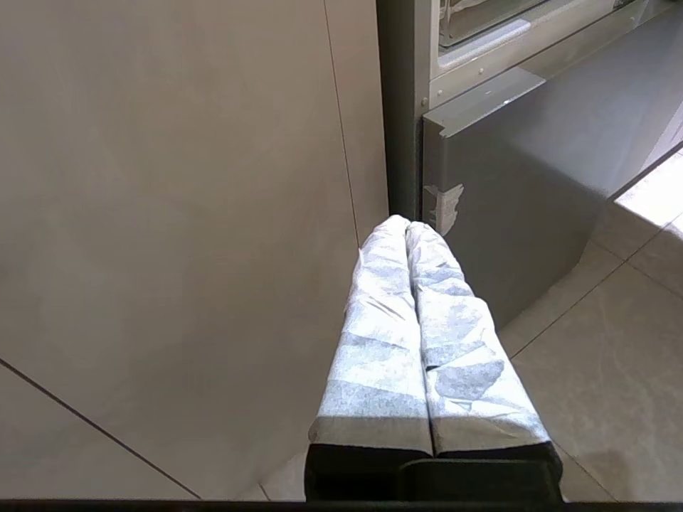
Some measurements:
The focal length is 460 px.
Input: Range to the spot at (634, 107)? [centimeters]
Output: About 93.1cm.
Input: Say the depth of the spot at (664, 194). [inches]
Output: About 61.6in.
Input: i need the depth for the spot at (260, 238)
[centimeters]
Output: About 63.6cm.
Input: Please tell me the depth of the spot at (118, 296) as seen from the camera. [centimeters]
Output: About 55.3cm.
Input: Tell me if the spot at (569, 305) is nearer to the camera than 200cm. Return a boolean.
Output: True
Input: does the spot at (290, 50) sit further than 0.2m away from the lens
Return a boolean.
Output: True
